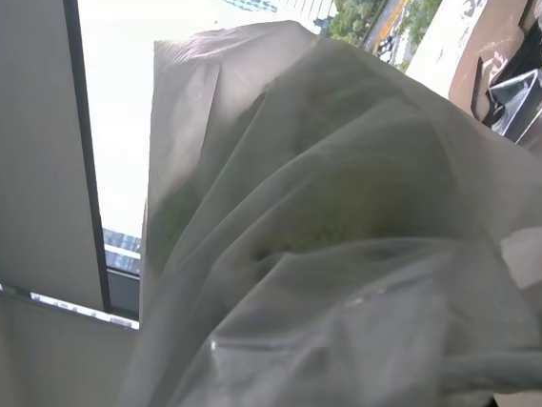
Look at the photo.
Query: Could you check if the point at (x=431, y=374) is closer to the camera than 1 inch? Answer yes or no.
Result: no
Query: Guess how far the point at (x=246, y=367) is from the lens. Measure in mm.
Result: roughly 61 millimetres
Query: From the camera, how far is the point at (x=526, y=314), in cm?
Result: roughly 6.4 centimetres
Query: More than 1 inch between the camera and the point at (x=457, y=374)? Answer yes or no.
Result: yes
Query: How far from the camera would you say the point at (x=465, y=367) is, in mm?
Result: roughly 58 millimetres
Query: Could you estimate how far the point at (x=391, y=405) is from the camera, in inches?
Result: roughly 2.2 inches
